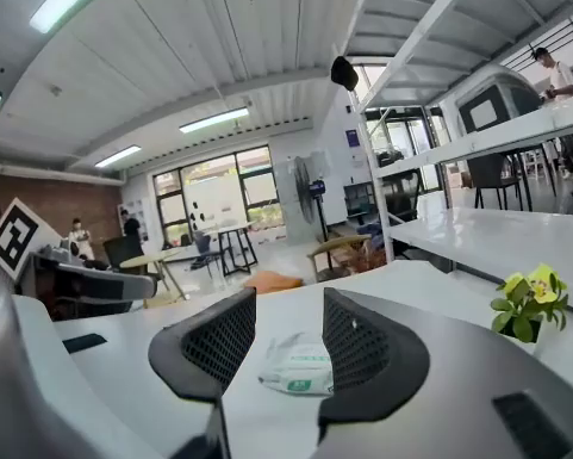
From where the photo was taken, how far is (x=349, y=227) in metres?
3.616

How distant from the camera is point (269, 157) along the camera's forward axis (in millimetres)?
4061

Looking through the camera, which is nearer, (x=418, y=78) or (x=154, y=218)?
(x=418, y=78)

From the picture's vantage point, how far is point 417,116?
412.6 centimetres

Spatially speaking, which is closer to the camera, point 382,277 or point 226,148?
point 382,277

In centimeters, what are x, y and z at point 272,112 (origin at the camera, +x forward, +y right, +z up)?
(330.4, -30.6, 246.5)

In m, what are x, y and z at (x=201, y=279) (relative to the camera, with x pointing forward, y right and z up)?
(2.937, -1.449, -0.893)

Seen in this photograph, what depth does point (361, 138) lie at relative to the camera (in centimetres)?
403.7

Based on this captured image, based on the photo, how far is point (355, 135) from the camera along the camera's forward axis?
13.180ft

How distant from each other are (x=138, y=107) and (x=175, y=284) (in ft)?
8.851

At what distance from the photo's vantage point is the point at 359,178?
4.143 m

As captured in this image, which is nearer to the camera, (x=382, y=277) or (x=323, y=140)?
(x=382, y=277)

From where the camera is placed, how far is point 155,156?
388.0cm

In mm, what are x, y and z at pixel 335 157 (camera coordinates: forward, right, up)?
(4089, 1213, 1735)

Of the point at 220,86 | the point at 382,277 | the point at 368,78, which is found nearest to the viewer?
the point at 382,277

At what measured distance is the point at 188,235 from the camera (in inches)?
167.13

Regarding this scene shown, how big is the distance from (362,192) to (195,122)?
376.7 cm

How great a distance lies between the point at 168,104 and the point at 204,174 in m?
2.050

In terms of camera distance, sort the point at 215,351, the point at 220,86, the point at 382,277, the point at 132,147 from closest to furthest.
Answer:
1. the point at 215,351
2. the point at 382,277
3. the point at 220,86
4. the point at 132,147

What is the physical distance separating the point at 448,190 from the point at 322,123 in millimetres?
3478

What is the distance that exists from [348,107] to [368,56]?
148.43 inches

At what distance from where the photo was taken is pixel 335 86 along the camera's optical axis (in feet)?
7.544

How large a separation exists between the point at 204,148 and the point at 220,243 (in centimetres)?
274.4
